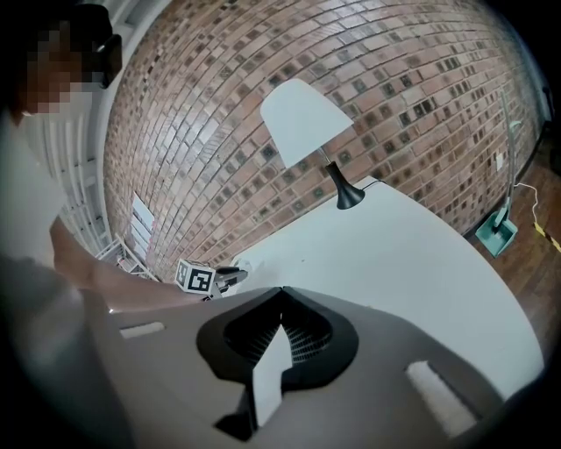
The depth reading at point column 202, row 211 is 662 millimeters.
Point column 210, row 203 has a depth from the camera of 623 millimeters.
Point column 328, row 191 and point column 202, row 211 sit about 646 millimeters from each other.
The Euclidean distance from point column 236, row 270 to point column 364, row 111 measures 686 millimeters.
